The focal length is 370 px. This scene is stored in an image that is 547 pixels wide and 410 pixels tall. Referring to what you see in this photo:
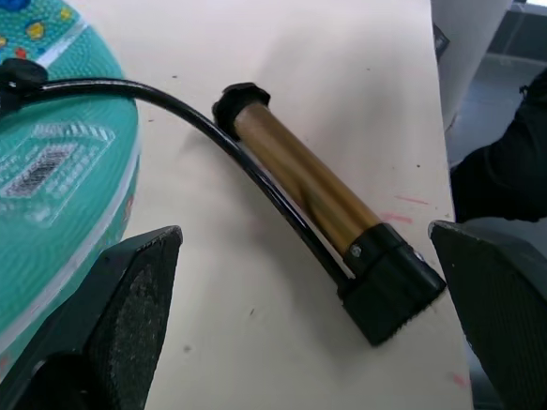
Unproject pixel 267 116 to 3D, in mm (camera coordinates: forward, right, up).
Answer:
(245, -4, 58)

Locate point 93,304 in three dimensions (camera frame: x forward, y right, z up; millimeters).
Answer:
(61, -30, -16)

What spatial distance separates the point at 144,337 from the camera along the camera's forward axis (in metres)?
0.074

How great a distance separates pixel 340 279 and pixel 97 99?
13.8 cm

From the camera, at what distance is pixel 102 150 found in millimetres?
146

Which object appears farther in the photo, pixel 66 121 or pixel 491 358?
pixel 66 121

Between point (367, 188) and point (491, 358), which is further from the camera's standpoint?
point (367, 188)

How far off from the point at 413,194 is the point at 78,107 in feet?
0.666

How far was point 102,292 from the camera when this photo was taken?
6.3cm

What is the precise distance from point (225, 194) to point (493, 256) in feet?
0.572

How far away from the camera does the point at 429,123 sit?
0.306 metres

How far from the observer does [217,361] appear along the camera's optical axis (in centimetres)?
16.2

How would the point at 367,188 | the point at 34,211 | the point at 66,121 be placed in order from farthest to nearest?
the point at 367,188 > the point at 66,121 > the point at 34,211

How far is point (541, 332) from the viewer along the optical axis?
0.063 meters

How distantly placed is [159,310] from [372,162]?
8.52 inches

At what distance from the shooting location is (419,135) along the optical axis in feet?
0.965

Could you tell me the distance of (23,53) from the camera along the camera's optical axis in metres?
0.152

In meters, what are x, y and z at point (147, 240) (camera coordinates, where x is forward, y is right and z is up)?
(0.082, -0.028, -0.008)

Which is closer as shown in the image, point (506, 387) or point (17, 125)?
point (506, 387)

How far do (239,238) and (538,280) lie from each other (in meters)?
0.157

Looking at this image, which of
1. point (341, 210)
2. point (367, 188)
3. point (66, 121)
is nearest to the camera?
point (66, 121)

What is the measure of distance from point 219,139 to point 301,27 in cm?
28.3

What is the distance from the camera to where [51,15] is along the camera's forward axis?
160mm
